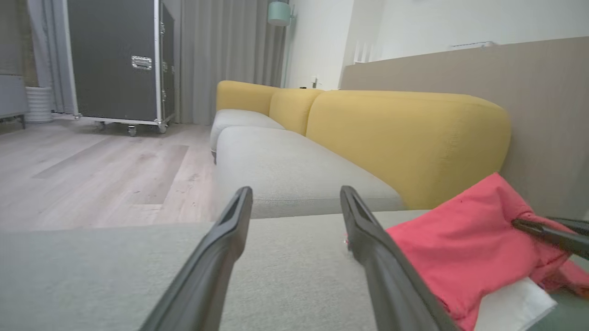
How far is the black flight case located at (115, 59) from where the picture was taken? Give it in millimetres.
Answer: Roughly 1895 mm.
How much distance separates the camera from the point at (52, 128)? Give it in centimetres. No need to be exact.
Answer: I'd say 204 cm.
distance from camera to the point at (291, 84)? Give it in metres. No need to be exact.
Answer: 3.00 m, roughly.
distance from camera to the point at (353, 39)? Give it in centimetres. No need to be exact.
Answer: 174 cm from the camera.
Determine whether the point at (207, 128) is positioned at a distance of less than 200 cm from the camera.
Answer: no
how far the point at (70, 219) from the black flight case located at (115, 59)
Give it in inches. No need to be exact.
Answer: Just about 67 in.
